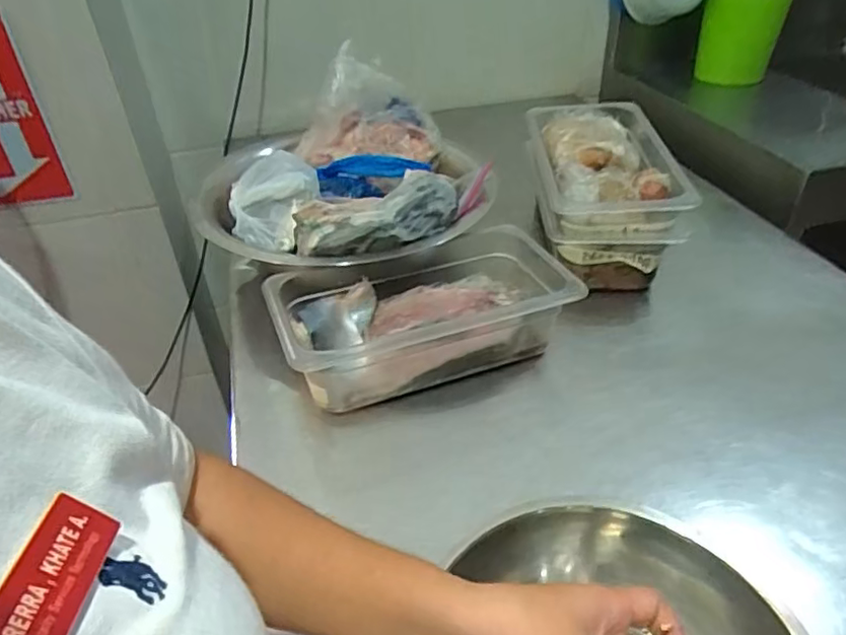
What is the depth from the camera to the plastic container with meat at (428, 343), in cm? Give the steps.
Edges: (287, 361), (580, 279)
True span across the line of sight ≈ 33.8 cm
Span in pixels = √((580 − 287)² + (361 − 279)²) = 304 px
Focal length ≈ 610 px
Depth = focal length × true span ÷ span in pixels = 610 × 33.8 ÷ 304 = 67.8 cm
